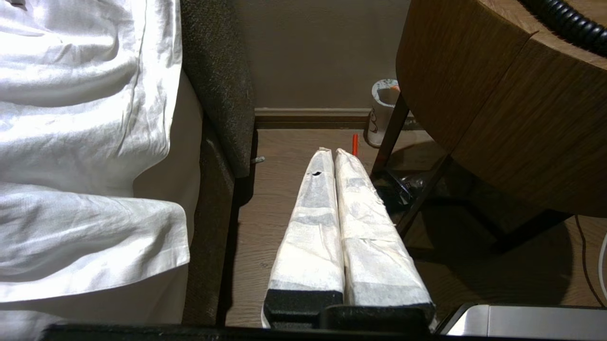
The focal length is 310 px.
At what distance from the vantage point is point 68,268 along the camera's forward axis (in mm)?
198

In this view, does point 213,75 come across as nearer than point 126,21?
No

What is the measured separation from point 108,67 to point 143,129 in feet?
0.181

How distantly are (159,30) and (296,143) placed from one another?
25.89 inches

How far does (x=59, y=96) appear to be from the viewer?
0.209m

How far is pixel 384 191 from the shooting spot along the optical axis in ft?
2.638

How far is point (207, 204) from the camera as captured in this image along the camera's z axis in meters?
0.518

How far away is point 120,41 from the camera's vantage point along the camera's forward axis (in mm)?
276

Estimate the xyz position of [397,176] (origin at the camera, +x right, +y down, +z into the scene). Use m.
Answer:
(0.254, 0.002, 0.850)

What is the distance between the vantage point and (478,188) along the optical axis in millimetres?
830

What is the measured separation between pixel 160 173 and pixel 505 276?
758mm

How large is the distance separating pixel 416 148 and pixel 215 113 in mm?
629

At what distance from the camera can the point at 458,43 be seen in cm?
28.2

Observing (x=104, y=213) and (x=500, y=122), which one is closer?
(x=104, y=213)

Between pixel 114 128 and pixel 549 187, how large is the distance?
0.397 meters

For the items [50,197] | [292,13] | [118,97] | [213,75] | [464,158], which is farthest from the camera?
[292,13]

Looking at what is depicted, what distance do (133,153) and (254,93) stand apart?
64.9 cm

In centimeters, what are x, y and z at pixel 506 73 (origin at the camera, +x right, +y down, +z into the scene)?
(16.8, -8.6, 25.3)

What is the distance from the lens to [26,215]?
0.171 meters

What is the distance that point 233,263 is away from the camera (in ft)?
2.445

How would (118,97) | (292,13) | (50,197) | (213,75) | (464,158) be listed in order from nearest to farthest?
(50,197) < (118,97) < (464,158) < (213,75) < (292,13)

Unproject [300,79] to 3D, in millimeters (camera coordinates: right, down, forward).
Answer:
(-13, -258, 818)
